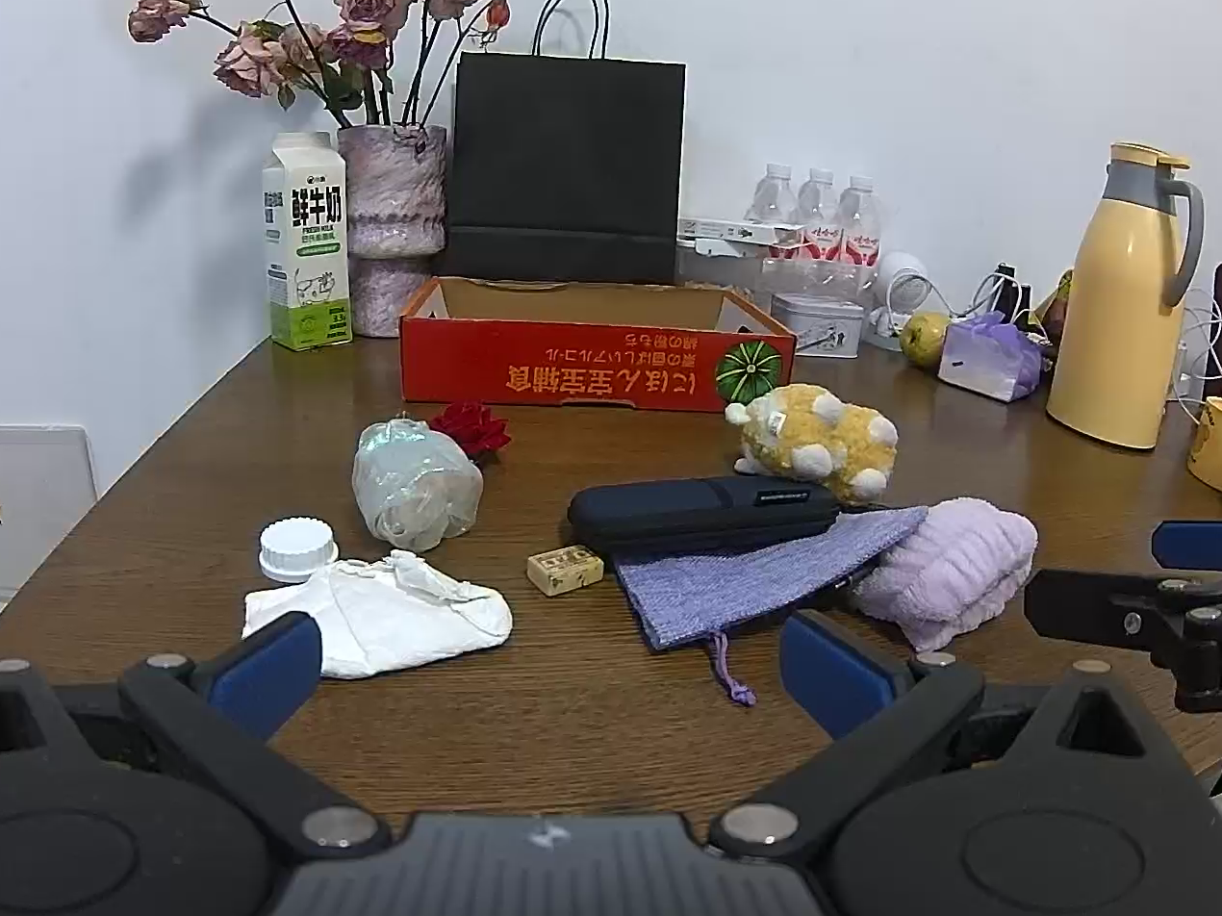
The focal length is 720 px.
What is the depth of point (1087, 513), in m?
0.437
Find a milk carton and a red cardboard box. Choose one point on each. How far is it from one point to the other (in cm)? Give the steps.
Milk carton: at (306, 174), depth: about 68.1 cm
Red cardboard box: at (670, 348), depth: about 57.5 cm
Difference in the image plane: about 40.4 cm
Depth difference = 68.1 - 57.5 = 10.6 cm
Total distance = sqrt(difference in the image plane^2 + depth difference^2) = sqrt(40.4^2 + 10.6^2) = 41.8 cm
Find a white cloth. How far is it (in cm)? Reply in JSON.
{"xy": [392, 613], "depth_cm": 29.8}
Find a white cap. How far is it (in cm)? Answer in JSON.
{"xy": [295, 547], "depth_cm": 33.4}
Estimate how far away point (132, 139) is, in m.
0.781
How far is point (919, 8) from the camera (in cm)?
79.0
